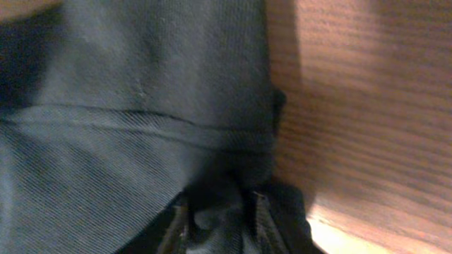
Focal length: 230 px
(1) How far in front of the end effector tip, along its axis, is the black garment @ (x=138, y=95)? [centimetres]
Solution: 3.8
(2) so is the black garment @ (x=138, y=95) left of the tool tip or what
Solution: Yes.
